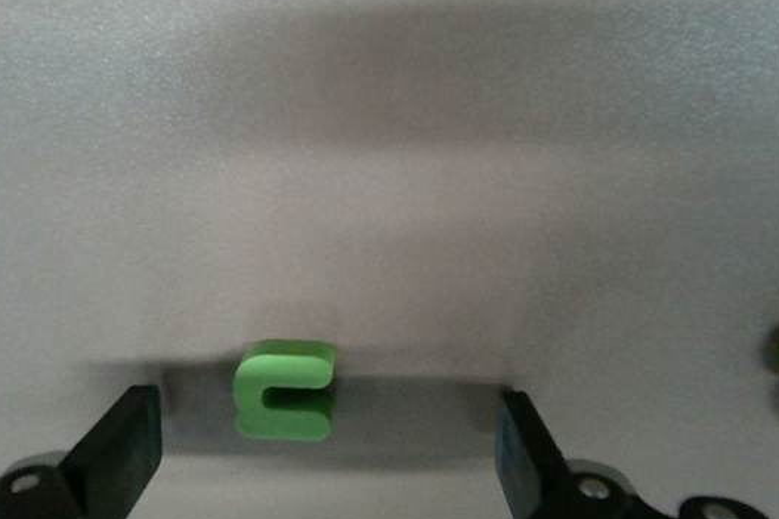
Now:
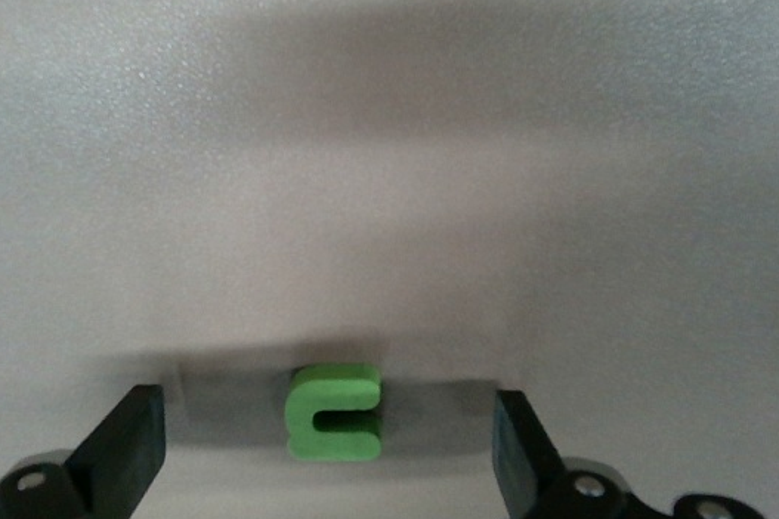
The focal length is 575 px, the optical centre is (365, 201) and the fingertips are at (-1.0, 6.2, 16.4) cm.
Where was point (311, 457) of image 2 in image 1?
[258, 434]
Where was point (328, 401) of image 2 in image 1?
[278, 377]
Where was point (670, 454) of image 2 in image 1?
[630, 454]
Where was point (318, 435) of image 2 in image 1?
[267, 412]
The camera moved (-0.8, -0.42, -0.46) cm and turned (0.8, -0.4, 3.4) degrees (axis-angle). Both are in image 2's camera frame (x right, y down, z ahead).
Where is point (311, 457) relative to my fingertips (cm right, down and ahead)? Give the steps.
In image 1: (258, 434)
Lens distortion: small
With the camera's turn undone = (258, 434) rotated by (-0.8, 0.4, -3.4) degrees = (276, 449)
Parallax in x = 276 - 311 = -35 px
Pixels from centre = 276 - 365 = -89 px
Depth = (focal length * move right - pixels from centre * move ahead) / parallax = (575 * (-0.8) - (-89) * (-0.46)) / (-35) = (-460 - 40.94) / (-35) = -500.94 / (-35) = 14.3 cm
Right of the camera = (x - centre x) * depth / focal length = (311 - 365) * 14.3 / 575 = -1.3 cm
Down from the camera = (y - centre y) * depth / focal length = (457 - 201) * 14.3 / 575 = 6.4 cm
Offset = (right, down, depth) - fingertips = (-1.3, 6.4, 14.3) - (-1.0, 6.2, 16.4) = (-0.3, 0.2, -2.1) cm
Between the fingers? yes
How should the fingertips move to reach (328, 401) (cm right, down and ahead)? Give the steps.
In image 1: (278, 377)
Lens distortion: small
With the camera's turn undone = (278, 377) rotated by (-0.8, 0.4, -3.4) degrees = (293, 390)
Parallax in x = 293 - 328 = -35 px
Pixels from centre = 293 - 365 = -72 px
Depth = (focal length * move right - pixels from centre * move ahead) / parallax = (575 * (-0.8) - (-72) * (-0.46)) / (-35) = (-460 - 33.12) / (-35) = -493.12 / (-35) = 14.1 cm
Right of the camera = (x - centre x) * depth / focal length = (328 - 365) * 14.1 / 575 = -0.9 cm
Down from the camera = (y - centre y) * depth / focal length = (401 - 201) * 14.1 / 575 = 4.9 cm
Offset = (right, down, depth) - fingertips = (-0.9, 4.9, 14.1) - (-1.0, 6.2, 16.4) = (0.1, -1.3, -2.3) cm
Between the fingers? maybe
